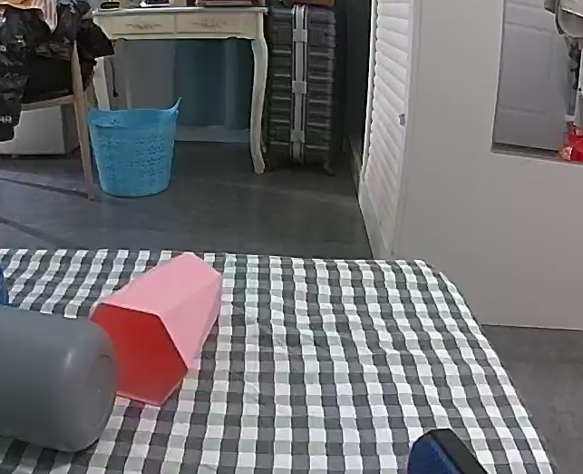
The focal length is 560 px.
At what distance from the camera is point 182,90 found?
268.6 centimetres

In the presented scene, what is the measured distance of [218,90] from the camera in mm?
2664

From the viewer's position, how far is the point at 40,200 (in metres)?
2.007

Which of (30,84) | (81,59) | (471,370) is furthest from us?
(81,59)

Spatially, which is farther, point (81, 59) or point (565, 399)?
point (81, 59)

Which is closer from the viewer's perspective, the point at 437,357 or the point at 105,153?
the point at 437,357

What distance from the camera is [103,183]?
2074 millimetres

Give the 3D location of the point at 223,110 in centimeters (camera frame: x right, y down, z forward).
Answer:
(-32.2, -62.5, 270.2)

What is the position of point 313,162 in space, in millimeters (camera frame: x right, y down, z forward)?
(105, -340, 2581)

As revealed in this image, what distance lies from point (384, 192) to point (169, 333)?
1256 mm

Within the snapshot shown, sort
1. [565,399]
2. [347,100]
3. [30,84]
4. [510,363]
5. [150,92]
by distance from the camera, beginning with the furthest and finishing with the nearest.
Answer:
[150,92], [347,100], [30,84], [510,363], [565,399]

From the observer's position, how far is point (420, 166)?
1.224 m

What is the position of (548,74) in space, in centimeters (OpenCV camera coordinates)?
(59.6, -36.4, 114.5)

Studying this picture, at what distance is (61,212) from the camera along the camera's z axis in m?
1.916

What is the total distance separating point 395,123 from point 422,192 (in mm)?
219

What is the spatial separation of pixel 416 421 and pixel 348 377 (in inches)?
2.18

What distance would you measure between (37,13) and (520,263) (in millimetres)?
1592

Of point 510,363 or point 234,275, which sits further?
point 510,363

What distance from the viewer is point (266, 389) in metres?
0.331

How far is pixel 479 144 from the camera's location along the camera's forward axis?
1198 mm

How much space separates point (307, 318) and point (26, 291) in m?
0.222

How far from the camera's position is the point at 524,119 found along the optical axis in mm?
1186

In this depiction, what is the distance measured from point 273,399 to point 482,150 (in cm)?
102.9
